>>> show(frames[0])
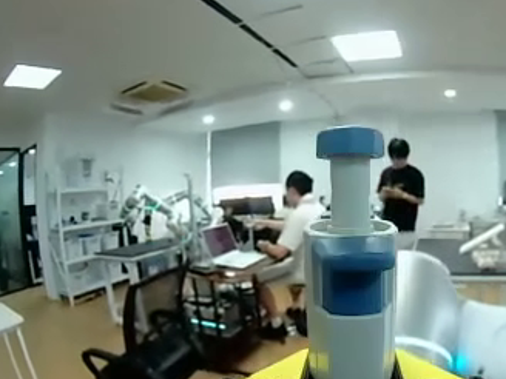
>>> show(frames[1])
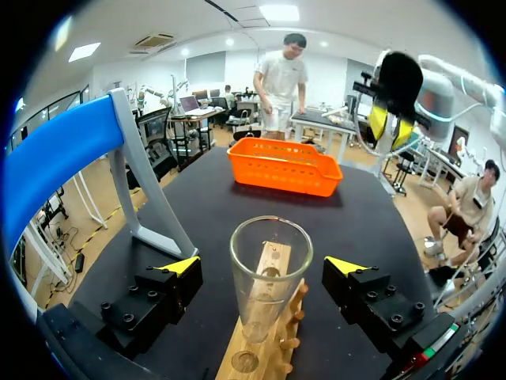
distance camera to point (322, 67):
3.5 m
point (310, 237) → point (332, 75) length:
5.3 m
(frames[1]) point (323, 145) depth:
3.1 m
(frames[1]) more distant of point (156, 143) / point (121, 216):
point (121, 216)
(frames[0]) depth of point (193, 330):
1.5 m
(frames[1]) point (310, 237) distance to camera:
0.3 m
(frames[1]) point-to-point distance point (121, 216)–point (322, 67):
5.6 m
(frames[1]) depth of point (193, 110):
1.8 m
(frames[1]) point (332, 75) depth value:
3.6 m
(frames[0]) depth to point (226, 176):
6.4 m
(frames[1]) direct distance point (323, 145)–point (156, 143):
3.0 m
